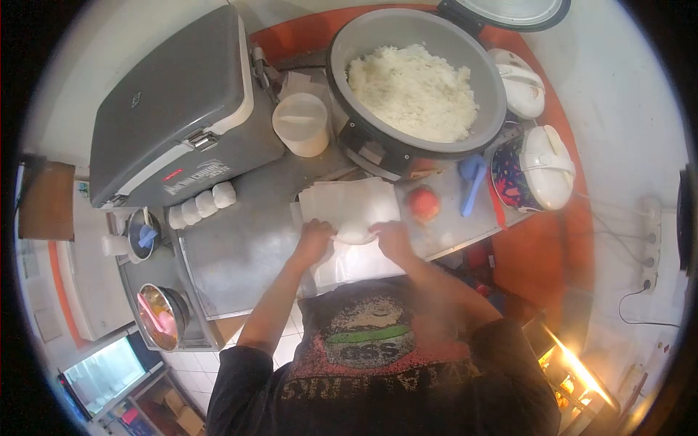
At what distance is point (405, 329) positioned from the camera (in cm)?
29.8

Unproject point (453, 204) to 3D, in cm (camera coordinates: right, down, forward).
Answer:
(30.9, -4.6, 65.8)

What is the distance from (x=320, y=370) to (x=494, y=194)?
0.740m

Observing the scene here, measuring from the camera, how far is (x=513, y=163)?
519 millimetres

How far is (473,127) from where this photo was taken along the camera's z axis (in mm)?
433

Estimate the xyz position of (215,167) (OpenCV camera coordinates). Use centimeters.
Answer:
(-33.6, -12.4, 44.4)

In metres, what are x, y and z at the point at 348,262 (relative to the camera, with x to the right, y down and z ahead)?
(-0.021, 0.124, 0.626)

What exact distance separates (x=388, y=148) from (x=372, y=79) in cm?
25.3

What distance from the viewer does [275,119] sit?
1.540 ft

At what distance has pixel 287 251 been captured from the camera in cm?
63.2

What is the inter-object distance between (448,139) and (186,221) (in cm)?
80.6

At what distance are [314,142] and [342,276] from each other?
373 millimetres

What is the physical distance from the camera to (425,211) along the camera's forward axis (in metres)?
0.612

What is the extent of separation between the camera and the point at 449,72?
0.421m

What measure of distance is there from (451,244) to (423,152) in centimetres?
41.1

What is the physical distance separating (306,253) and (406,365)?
361 mm

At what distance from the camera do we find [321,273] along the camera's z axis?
618 millimetres

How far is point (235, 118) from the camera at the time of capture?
29.4cm
